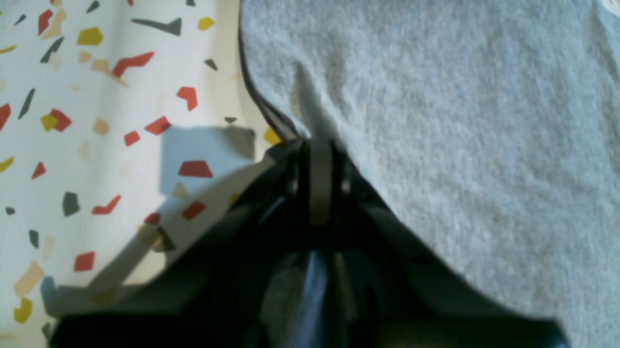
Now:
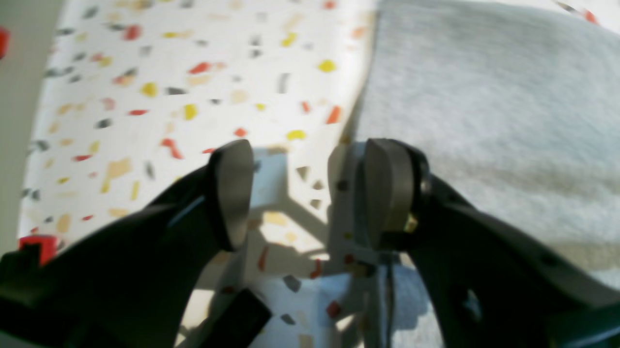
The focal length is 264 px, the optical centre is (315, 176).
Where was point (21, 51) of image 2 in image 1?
out of view
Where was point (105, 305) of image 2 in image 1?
on the gripper
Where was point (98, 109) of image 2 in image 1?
out of view
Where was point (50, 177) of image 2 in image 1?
out of view
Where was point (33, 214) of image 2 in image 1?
out of view
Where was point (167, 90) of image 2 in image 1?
out of view
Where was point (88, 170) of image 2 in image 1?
out of view
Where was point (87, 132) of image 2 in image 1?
out of view
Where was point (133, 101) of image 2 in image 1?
out of view
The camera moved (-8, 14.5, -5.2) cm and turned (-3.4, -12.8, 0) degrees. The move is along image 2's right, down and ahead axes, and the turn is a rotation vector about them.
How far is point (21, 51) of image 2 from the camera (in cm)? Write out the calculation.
Same point in image 1: out of view, so can't triangulate
Depth ≈ 21.0 cm
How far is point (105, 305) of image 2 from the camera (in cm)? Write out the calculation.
Same point in image 1: it moves with the camera, so can't triangulate
Depth ≈ 4.8 cm
